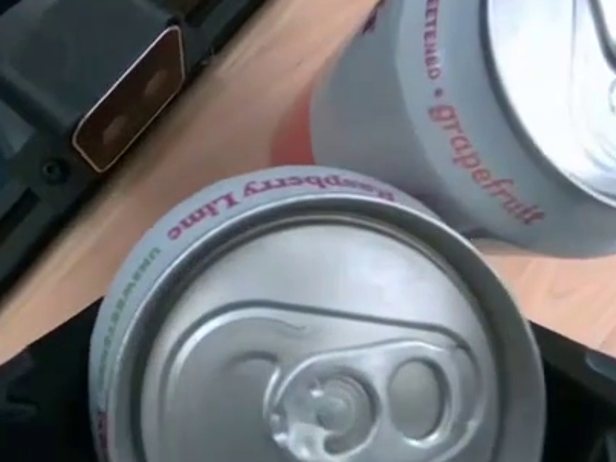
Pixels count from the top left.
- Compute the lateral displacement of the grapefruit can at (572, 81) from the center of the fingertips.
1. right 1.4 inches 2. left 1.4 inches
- 1. right 1.4 inches
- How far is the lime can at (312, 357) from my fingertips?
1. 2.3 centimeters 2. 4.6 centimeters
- 2. 4.6 centimeters
